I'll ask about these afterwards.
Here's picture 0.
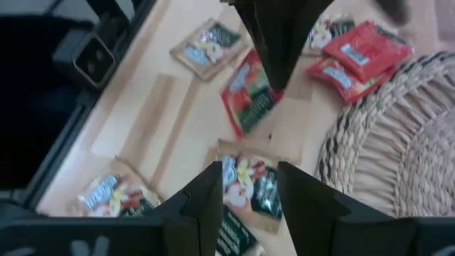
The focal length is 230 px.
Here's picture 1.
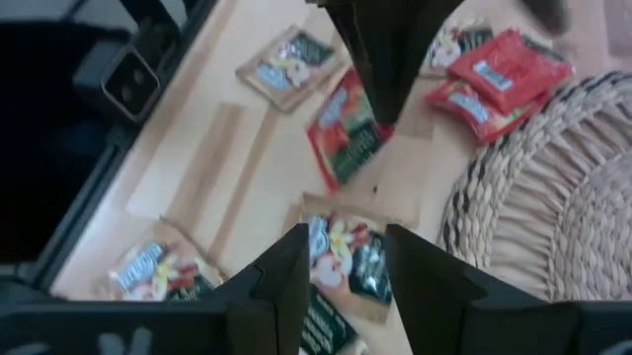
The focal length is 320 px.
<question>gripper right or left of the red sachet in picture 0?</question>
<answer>left</answer>
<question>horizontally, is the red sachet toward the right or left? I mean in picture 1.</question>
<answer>right</answer>
